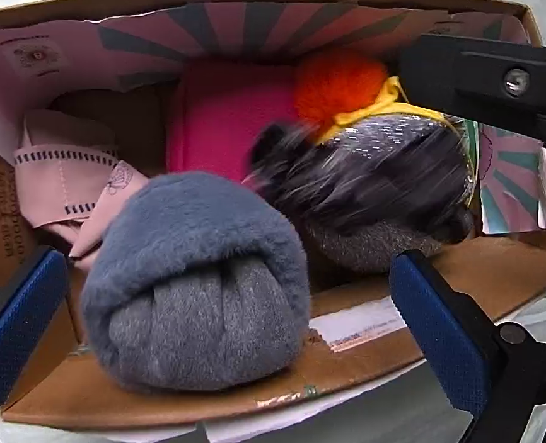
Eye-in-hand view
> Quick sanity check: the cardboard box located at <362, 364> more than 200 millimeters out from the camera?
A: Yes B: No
B: No
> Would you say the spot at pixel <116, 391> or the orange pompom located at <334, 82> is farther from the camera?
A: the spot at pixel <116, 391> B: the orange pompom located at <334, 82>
B: the orange pompom located at <334, 82>
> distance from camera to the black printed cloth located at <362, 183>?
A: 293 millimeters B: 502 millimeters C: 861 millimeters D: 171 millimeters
D: 171 millimeters
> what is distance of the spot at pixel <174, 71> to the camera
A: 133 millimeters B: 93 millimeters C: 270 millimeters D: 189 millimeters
D: 189 millimeters
